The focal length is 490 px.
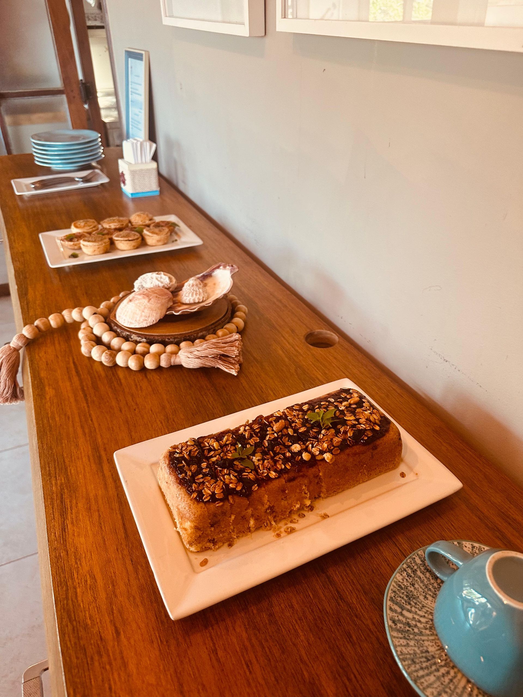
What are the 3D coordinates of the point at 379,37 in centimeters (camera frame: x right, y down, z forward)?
(16, -41, 65)

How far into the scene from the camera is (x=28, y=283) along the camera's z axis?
111cm

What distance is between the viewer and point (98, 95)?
2561mm

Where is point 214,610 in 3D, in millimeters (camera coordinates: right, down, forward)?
(-51, 282, 527)

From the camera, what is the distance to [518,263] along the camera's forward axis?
608 mm

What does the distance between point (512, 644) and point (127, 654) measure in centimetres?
35

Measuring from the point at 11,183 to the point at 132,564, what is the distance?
61.6 inches

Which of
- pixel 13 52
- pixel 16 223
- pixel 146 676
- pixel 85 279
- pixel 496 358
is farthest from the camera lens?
pixel 13 52

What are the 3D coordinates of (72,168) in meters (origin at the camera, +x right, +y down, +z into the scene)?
(-0.68, -0.65, 1.76)

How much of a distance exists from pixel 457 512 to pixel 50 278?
38.1 inches

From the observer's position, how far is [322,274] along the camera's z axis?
3.43 ft

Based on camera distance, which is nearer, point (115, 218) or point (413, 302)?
point (413, 302)

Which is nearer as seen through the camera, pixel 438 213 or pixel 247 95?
pixel 438 213

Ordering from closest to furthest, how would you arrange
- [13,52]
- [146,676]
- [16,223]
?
[146,676]
[16,223]
[13,52]

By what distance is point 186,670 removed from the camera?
1.56 ft

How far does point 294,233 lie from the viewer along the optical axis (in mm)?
1117

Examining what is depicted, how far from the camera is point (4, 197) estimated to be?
158cm

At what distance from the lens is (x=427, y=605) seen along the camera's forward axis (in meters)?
0.49

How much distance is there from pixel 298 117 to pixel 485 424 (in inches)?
26.9

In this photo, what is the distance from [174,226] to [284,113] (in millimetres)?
419

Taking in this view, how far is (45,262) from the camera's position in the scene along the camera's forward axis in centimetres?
120

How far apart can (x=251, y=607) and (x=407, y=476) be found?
26cm

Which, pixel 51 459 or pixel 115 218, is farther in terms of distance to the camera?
pixel 115 218
